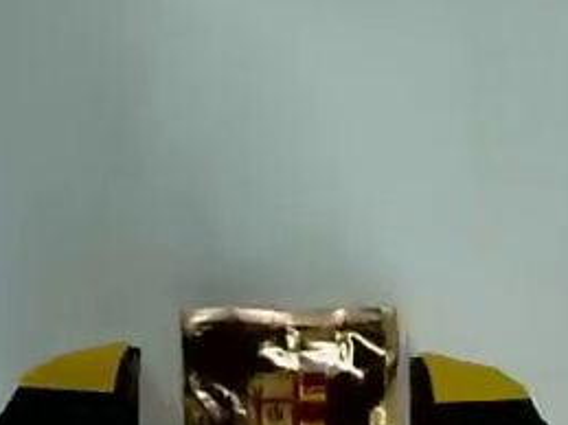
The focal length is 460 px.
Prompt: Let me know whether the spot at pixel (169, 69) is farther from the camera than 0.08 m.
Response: Yep

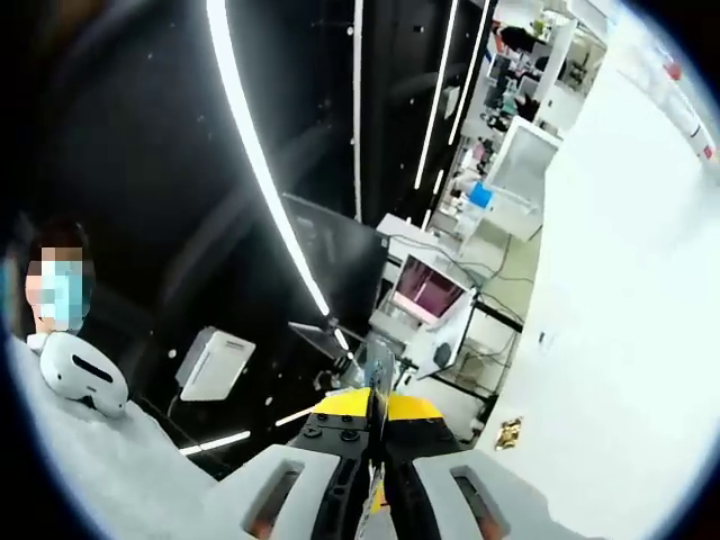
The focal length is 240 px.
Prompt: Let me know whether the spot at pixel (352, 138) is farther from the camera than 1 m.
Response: Yep

